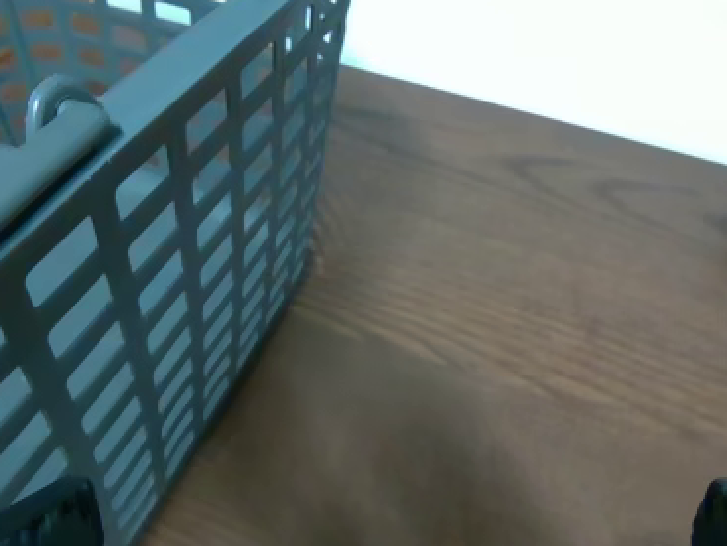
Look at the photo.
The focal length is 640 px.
Is the point at [597, 361] nearer to the point the photo was taken from than the point at [32, 456]? Yes or no? no
What is the depth value of the point at [365, 340], in mm? 445
What's the depth of the point at [186, 4] in this frame, in mm? 383
From the camera, how far is the point at [408, 495], in mm? 371
in the picture how much farther away the point at [576, 204] is than the point at [192, 211]
Report lengths in mm. 336
